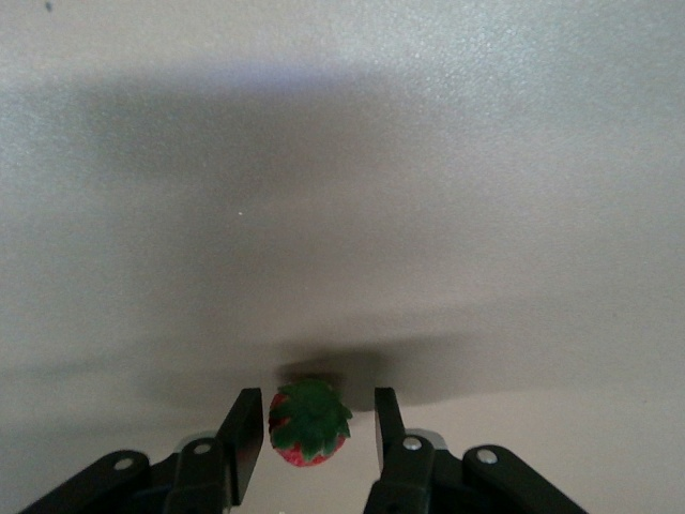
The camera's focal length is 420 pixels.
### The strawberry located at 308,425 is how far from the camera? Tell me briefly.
Roughly 0.142m from the viewpoint.

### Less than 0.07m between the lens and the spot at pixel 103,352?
No.

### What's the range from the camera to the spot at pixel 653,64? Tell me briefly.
That's 0.122m.

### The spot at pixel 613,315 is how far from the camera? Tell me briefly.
Approximately 0.155m.

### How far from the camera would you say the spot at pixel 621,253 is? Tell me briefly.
It's 0.145m away.

